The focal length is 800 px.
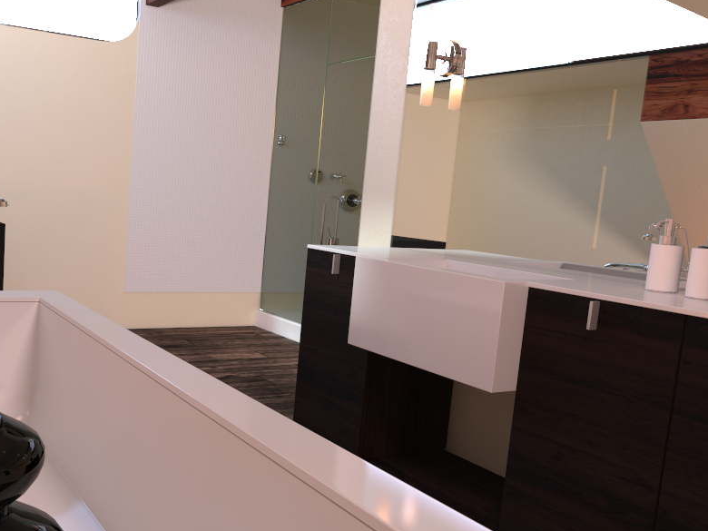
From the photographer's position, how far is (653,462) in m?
1.65

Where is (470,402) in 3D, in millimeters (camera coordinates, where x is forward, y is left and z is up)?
(2646, -381, -449)

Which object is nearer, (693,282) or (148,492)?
(148,492)

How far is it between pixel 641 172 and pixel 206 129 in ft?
13.4

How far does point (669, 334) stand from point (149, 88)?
178 inches

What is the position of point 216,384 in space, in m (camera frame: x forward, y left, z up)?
(1.48, 0.26, -0.22)

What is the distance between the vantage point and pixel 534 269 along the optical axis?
2.39 m

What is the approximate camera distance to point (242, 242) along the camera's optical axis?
5967 millimetres

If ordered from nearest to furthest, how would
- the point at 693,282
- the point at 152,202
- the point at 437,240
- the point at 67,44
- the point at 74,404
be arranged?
the point at 693,282 < the point at 74,404 < the point at 437,240 < the point at 67,44 < the point at 152,202

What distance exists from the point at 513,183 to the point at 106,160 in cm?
359

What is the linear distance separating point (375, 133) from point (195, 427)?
1961 millimetres

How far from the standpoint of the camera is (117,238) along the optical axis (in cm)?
543

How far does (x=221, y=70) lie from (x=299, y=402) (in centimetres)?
354

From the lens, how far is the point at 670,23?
6.82ft

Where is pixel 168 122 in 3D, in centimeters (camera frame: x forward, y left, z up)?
(554, 129, 99)

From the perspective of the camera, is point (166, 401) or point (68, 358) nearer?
point (166, 401)

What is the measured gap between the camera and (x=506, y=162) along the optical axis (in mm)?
2517

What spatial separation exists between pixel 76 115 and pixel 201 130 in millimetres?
881

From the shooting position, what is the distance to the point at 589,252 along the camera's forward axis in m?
2.25

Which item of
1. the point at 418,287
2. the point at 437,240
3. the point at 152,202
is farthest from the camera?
the point at 152,202

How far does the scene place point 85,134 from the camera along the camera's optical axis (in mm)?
5241

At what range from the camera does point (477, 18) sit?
2.66 meters

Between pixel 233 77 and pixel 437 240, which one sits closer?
pixel 437 240
